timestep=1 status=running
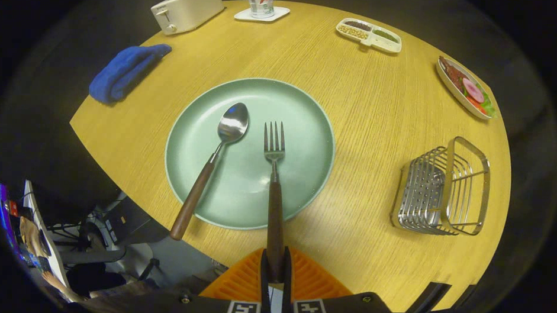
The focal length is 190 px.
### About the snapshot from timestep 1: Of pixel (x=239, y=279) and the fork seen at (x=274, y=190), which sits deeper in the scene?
fork seen at (x=274, y=190)

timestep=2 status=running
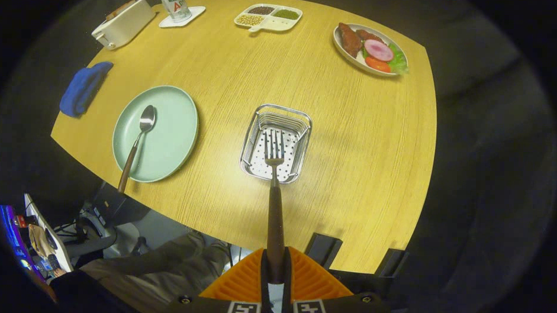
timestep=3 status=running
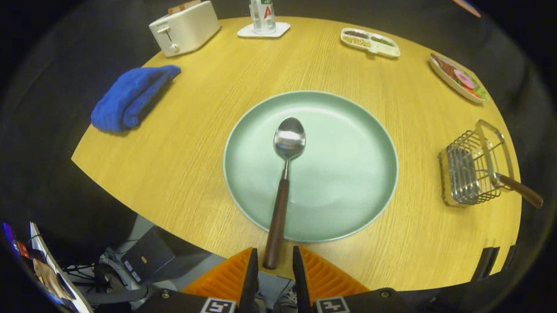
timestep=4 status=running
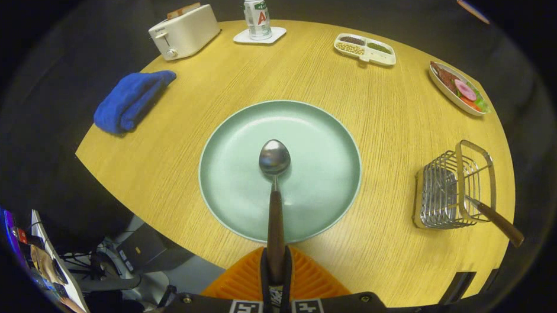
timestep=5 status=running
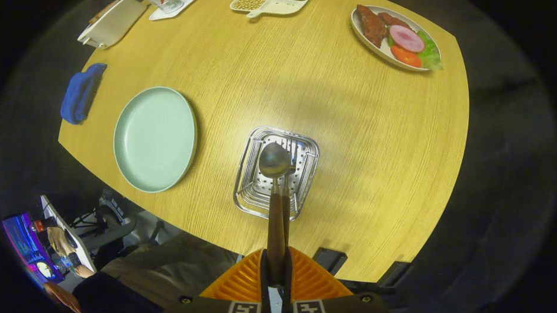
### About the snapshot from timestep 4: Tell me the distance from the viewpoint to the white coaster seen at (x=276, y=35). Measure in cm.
45.8

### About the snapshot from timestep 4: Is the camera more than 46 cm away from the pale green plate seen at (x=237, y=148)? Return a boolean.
false

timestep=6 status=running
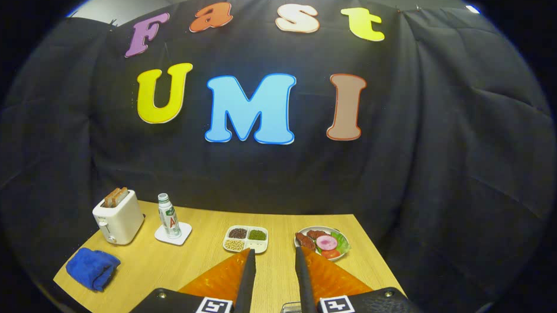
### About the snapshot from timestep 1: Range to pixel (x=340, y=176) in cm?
23.1

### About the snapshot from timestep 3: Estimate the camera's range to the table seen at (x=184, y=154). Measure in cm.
27.3

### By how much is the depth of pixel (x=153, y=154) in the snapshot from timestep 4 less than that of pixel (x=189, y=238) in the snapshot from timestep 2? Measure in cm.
54.0

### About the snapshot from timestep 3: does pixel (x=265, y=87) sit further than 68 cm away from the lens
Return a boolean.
false

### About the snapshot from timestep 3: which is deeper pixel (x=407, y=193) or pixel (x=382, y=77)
pixel (x=382, y=77)

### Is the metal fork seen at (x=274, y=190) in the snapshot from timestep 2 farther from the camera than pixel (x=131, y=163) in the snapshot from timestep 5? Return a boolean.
false

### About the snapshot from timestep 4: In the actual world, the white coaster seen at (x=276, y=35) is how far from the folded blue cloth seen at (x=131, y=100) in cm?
42.8

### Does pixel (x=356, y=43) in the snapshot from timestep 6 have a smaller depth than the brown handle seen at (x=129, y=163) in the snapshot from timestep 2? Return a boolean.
false

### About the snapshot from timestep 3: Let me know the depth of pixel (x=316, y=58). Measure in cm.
35.7

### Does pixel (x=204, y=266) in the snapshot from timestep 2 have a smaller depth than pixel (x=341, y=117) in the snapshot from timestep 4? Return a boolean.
false

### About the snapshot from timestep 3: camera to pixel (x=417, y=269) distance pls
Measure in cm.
15.9

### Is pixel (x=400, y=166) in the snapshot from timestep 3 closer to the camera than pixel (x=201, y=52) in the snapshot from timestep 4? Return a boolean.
true

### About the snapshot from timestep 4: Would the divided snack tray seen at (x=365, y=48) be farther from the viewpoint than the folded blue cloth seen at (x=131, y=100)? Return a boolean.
true

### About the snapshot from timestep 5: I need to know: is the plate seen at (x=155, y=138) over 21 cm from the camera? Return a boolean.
true

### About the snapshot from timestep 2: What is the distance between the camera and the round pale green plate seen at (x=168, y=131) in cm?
33.8

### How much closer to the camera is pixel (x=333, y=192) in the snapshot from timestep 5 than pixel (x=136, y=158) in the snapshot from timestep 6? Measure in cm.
46.2

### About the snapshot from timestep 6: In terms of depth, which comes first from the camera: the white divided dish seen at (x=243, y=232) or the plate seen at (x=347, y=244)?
plate

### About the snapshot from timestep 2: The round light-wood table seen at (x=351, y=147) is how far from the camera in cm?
33.9

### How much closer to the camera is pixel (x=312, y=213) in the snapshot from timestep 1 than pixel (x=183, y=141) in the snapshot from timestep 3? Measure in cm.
6.7

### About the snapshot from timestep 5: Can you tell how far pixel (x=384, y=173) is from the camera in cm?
28.2

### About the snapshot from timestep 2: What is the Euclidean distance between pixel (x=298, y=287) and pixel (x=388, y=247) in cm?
34.7

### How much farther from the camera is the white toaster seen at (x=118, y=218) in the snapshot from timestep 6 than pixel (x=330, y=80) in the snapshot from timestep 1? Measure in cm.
18.2

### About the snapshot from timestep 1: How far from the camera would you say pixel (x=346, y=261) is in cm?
19.2

